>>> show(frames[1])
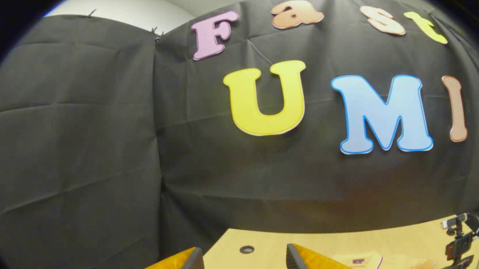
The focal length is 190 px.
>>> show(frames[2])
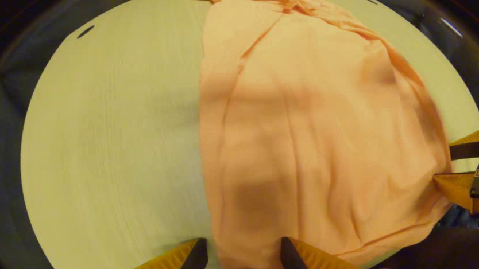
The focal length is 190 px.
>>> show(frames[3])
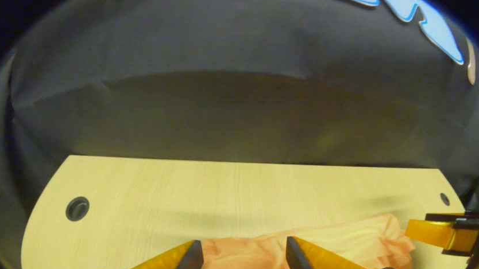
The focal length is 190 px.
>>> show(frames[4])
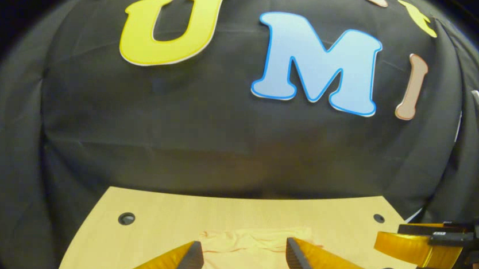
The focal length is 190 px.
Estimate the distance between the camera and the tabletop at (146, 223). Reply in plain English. The depth of the tabletop at (146, 223) is 18.5 inches.
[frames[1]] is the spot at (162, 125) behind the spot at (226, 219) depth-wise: Yep.
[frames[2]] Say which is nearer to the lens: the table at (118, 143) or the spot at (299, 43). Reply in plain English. Of the table at (118, 143) and the spot at (299, 43), nearest the camera position is the table at (118, 143).
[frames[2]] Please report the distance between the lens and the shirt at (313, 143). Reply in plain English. The shirt at (313, 143) has a depth from the camera of 5.9 inches.
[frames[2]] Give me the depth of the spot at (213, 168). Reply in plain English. The distance from the camera to the spot at (213, 168) is 5.7 inches.
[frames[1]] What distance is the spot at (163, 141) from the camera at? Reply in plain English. The distance between the lens and the spot at (163, 141) is 40.1 inches.
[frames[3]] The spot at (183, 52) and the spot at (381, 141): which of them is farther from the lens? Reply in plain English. Out of the spot at (183, 52) and the spot at (381, 141), the one further from the camera is the spot at (381, 141).
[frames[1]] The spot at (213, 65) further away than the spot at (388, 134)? Yep.
